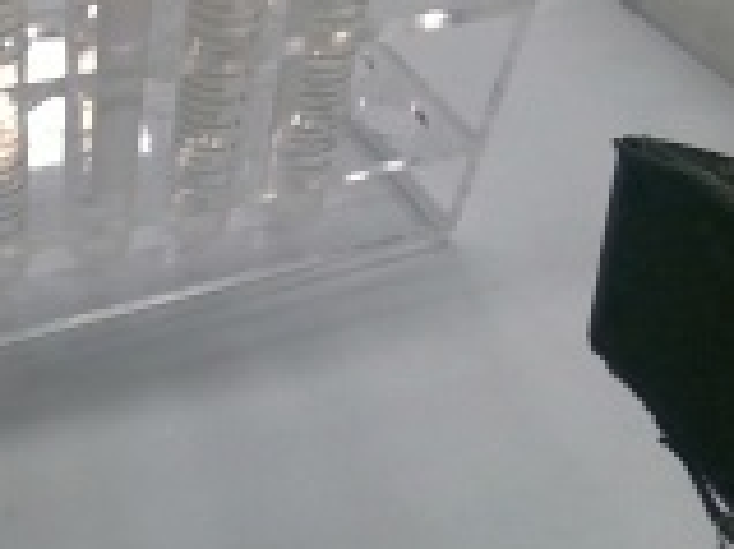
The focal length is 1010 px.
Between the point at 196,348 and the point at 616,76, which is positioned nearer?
the point at 196,348

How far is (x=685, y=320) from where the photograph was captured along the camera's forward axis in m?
0.097

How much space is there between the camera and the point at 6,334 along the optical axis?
209mm

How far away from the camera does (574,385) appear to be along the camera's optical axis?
0.237 m

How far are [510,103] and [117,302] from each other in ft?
0.480

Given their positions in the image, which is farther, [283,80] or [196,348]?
[196,348]

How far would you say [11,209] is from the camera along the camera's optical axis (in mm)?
187

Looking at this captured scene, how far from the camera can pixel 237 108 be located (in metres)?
0.199

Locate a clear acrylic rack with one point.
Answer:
(427, 66)

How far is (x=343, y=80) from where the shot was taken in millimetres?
209

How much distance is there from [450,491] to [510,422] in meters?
0.024

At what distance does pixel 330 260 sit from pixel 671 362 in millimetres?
153

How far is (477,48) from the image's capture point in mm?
332

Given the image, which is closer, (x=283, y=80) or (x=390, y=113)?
(x=283, y=80)

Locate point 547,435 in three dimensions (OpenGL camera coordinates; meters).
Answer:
(0.036, -0.033, -0.225)

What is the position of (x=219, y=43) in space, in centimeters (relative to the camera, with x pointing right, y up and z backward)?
(-2.8, 4.4, -18.6)

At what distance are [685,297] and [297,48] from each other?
0.115 metres

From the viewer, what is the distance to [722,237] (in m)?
0.092
